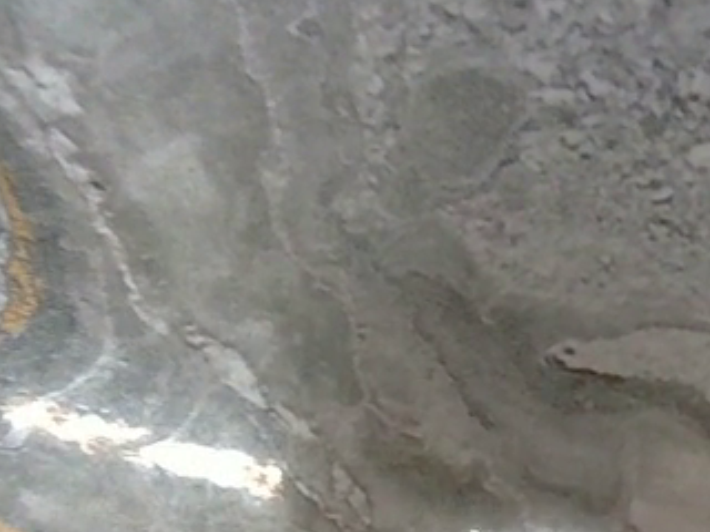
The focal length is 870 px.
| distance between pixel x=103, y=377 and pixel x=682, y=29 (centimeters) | 6.9 |
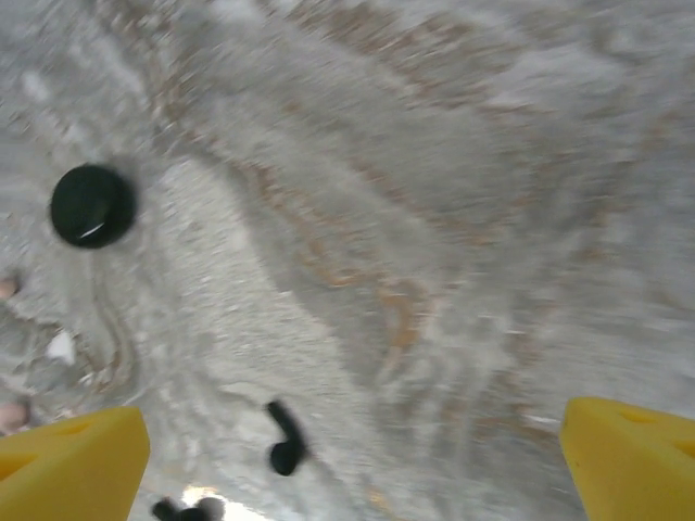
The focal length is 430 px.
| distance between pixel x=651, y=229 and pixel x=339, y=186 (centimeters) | 13.2 |
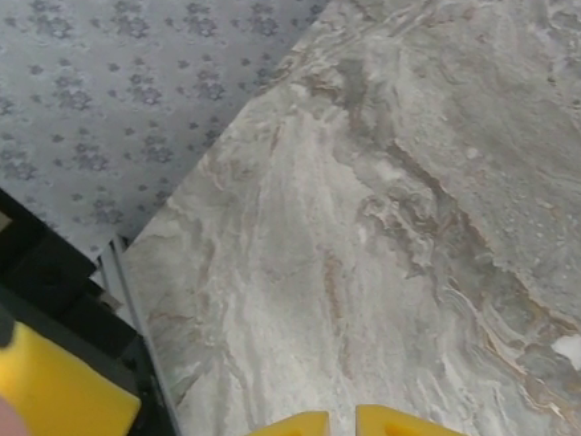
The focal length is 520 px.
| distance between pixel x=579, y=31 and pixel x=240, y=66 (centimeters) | 46.0 |
